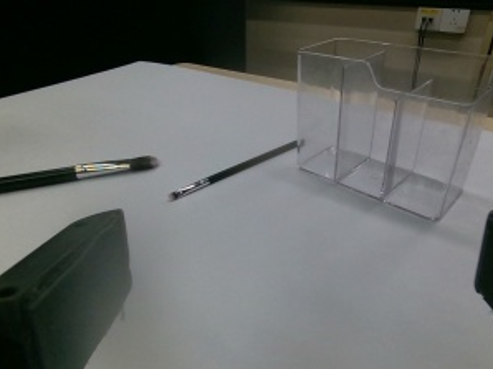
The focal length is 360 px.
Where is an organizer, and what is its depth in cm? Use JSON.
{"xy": [394, 100], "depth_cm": 22.9}
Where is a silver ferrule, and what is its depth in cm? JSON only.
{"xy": [98, 169], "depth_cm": 32.1}
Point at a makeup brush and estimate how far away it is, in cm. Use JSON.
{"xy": [68, 174], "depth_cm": 31.1}
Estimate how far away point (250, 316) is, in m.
0.193
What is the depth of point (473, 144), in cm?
24.4
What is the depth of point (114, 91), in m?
0.530
